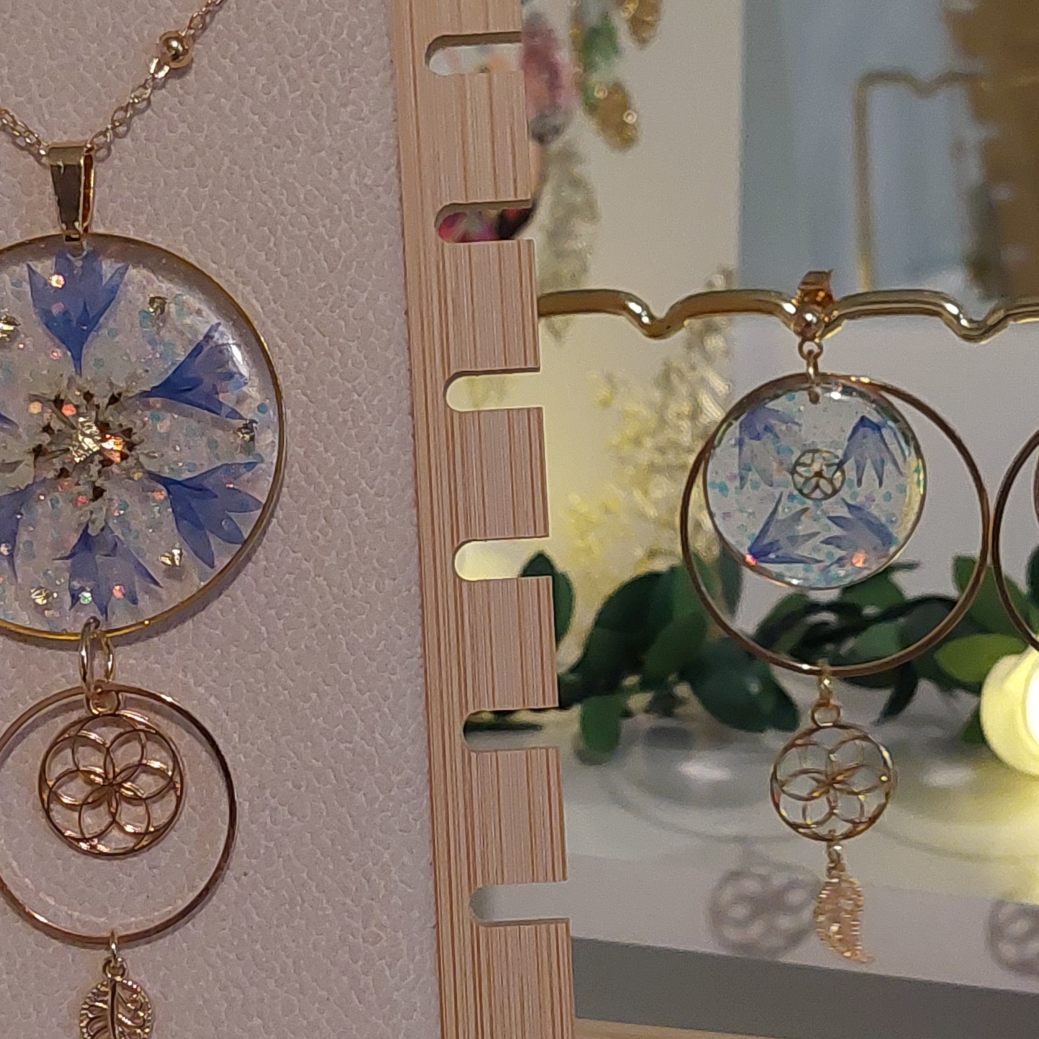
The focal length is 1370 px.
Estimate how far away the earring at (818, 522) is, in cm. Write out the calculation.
Opposite edges: (818, 273), (865, 957)
True span: about 7.5 cm
Span in pixels = sqrt((865 - 818)^2 + (957 - 273)^2) = 686 px
Distance from the camera = focal length * true span / span in pixels = 1370 * 7.5 / 686 = 15.0 cm
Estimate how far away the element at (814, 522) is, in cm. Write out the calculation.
Opposite edges: (810, 277), (862, 958)
True span: about 7.5 cm
Span in pixels = sqrt((862 - 810)^2 + (958 - 277)^2) = 683 px
Distance from the camera = focal length * true span / span in pixels = 1370 * 7.5 / 683 = 15.0 cm
